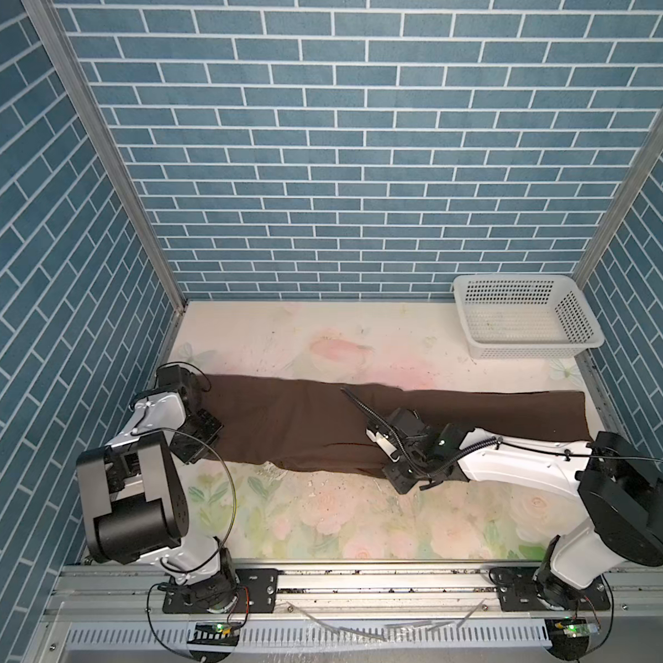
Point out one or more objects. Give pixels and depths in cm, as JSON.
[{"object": "white plastic basket", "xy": [522, 316], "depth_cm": 120.2}, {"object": "aluminium front rail", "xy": [409, 595], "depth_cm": 76.1}, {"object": "white slotted cable duct", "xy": [466, 635], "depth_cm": 71.5}]
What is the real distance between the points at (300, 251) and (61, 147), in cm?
55.1
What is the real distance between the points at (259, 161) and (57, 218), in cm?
42.1
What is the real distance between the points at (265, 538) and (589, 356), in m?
0.99
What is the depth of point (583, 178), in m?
0.97
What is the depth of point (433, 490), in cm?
87.8
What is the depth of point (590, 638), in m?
0.71
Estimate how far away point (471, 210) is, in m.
1.03
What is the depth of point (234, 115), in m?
0.86
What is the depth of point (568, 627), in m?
0.73
